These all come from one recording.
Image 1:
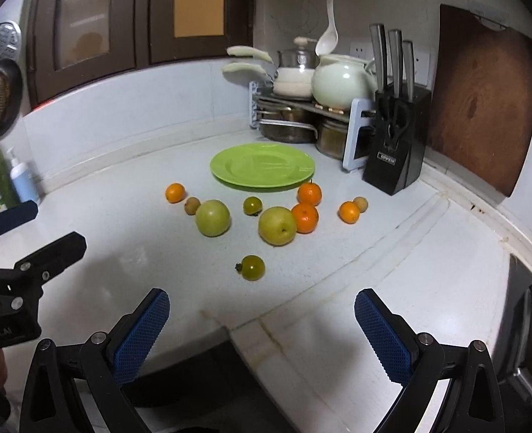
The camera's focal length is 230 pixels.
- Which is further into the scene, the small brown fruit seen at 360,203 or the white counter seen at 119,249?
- The small brown fruit
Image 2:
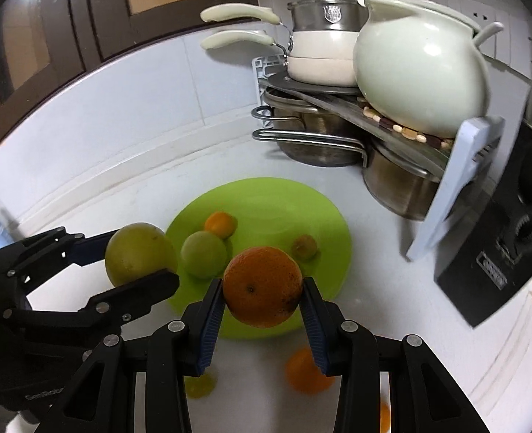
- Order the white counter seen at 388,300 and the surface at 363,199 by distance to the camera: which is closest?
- The white counter seen at 388,300
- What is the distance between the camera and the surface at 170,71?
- 33.9 cm
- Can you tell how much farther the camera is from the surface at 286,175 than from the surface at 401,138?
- 18.9 cm
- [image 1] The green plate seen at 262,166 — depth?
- 49.2 cm
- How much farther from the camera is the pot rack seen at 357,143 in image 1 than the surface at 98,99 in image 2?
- 15.6 cm
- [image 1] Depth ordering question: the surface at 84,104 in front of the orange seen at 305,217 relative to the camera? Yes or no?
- No
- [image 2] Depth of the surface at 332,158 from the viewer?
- 34.6 cm
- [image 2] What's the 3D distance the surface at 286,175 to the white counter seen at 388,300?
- 24.5 cm
